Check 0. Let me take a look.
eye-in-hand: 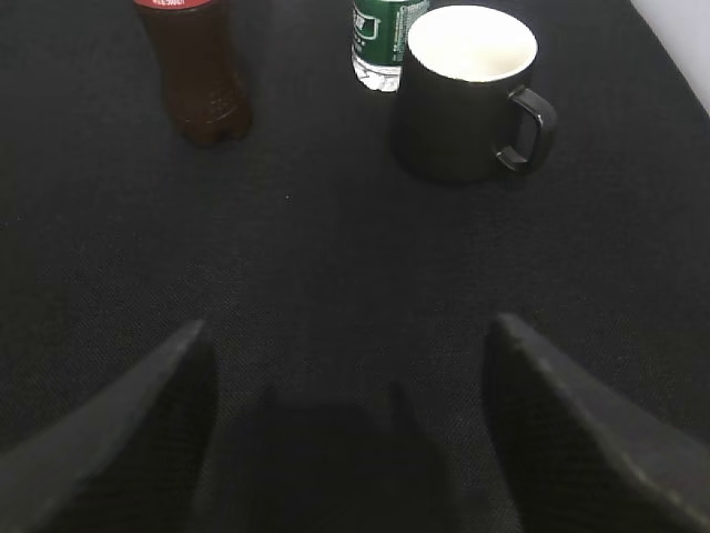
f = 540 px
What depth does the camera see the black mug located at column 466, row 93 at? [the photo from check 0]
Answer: 33.7 centimeters
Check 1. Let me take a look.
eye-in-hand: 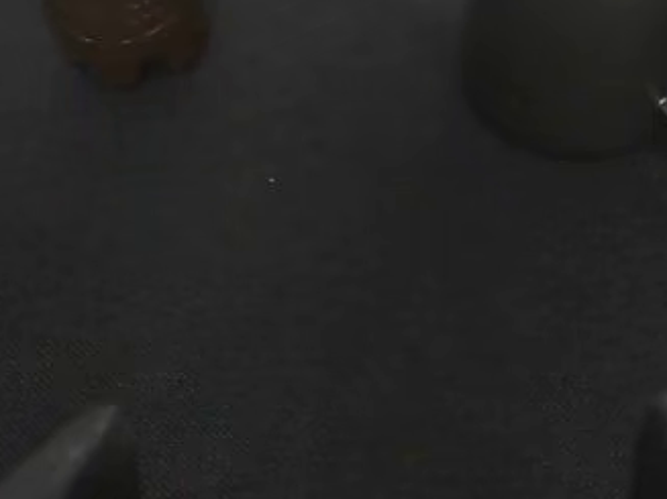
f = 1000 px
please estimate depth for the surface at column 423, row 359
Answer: 33.0 centimeters
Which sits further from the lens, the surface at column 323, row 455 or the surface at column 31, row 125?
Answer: the surface at column 31, row 125
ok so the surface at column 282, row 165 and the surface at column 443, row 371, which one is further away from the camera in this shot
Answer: the surface at column 282, row 165
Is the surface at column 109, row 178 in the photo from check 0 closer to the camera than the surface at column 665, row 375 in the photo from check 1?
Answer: no
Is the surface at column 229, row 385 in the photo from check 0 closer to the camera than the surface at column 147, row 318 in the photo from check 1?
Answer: yes
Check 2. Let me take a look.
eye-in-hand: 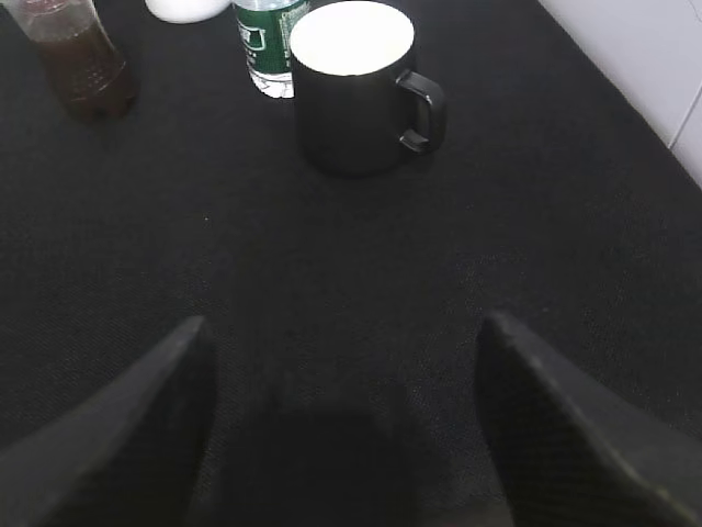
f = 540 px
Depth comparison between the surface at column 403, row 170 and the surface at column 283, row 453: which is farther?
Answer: the surface at column 403, row 170
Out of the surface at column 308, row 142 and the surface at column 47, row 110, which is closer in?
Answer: the surface at column 308, row 142
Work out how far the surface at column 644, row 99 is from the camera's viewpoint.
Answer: 43.1 centimeters
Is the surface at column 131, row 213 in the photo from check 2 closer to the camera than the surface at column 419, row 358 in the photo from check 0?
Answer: no
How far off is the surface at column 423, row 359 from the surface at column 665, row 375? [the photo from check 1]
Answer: 8.0 centimeters
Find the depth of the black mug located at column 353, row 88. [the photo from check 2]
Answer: 34.1 centimeters
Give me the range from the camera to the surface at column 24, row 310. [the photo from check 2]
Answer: 34.1 centimeters
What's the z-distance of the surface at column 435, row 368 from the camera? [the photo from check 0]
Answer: 30.5 centimeters
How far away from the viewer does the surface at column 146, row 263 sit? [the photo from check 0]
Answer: 34.7 centimeters
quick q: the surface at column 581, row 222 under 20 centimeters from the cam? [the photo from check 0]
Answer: no
